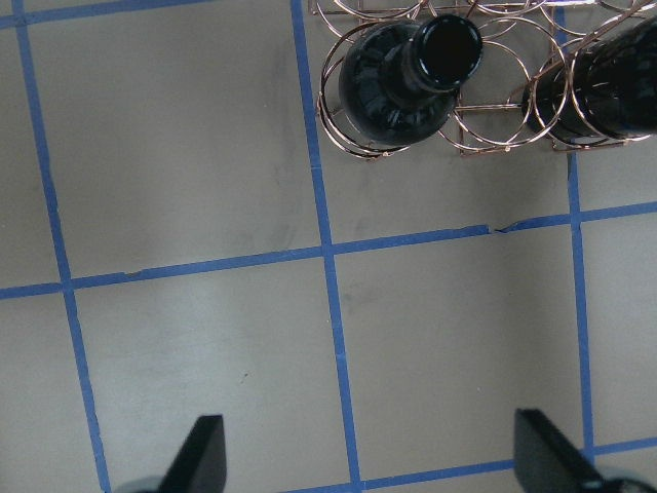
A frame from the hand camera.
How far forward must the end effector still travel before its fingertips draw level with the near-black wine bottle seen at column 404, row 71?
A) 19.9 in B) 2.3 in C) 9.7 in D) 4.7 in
B)
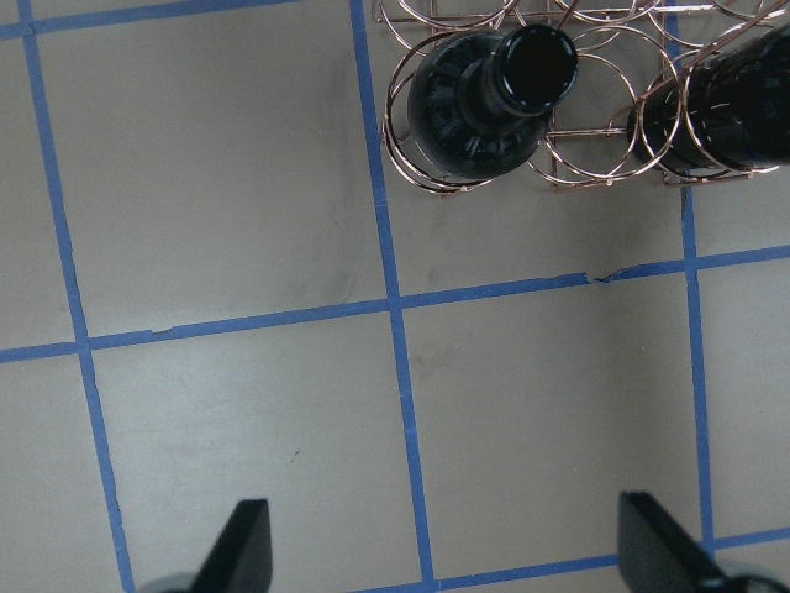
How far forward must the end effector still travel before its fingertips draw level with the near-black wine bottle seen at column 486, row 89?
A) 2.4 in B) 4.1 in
A)
